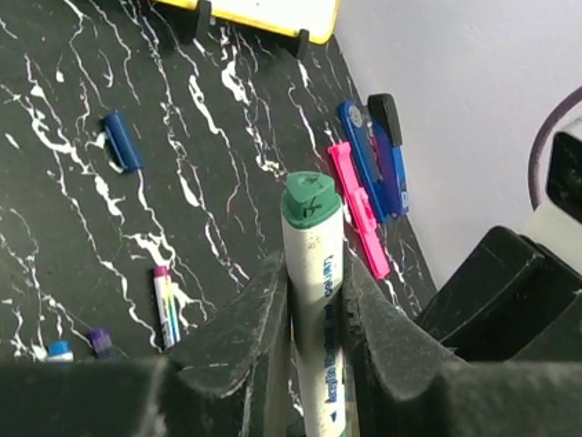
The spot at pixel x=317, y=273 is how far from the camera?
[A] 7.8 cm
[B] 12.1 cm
[B] 12.1 cm
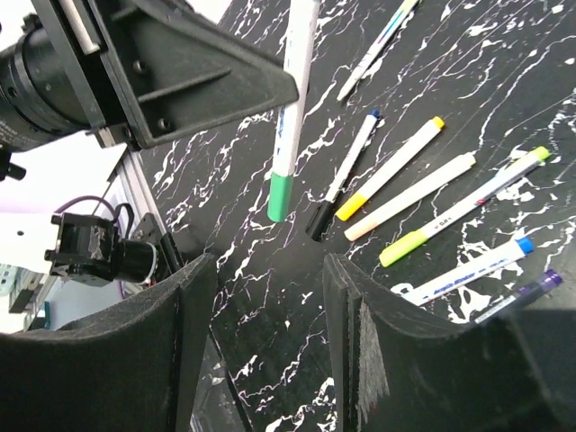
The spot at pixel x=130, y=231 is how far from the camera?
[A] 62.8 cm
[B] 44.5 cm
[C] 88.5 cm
[A] 62.8 cm
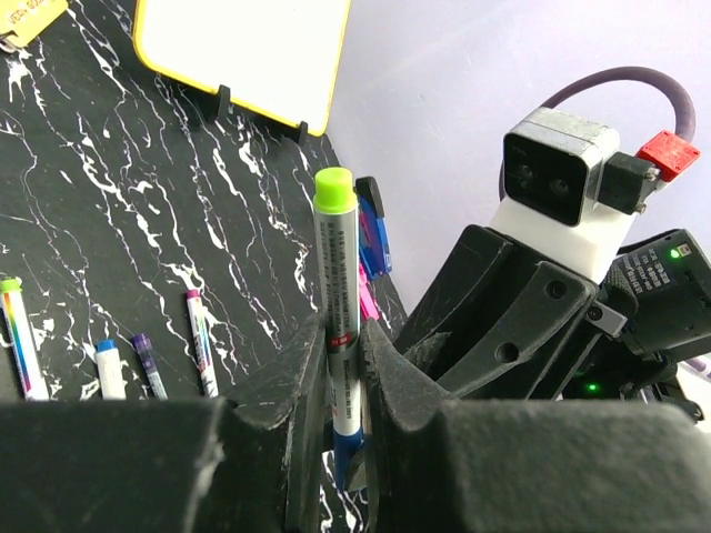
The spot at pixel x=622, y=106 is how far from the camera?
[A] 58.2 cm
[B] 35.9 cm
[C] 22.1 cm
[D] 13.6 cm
[A] 58.2 cm
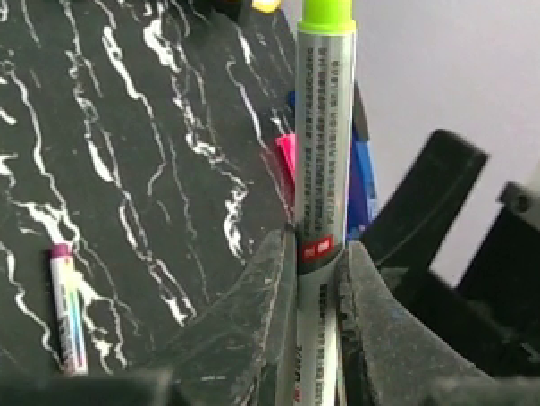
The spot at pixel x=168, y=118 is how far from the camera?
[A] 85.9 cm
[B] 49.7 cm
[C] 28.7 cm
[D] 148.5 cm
[B] 49.7 cm
